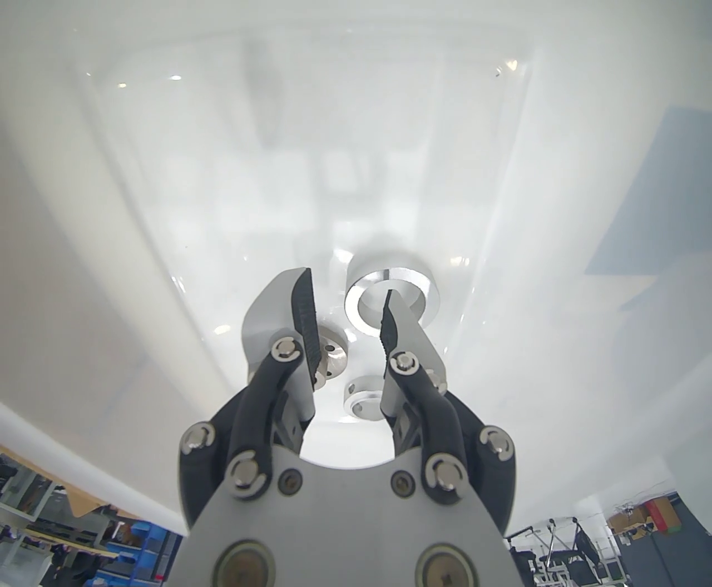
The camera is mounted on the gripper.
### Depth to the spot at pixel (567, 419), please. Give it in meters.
That's 0.255 m.

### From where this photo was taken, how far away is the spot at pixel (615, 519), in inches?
130.0 in, roughly.

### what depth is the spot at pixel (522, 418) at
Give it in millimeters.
Depth: 249 mm.

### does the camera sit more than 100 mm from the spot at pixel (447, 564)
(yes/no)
No

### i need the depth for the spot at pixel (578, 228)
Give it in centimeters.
12.5 cm or so.

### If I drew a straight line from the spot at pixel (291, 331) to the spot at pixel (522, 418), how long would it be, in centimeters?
Best guess: 26.8 cm.

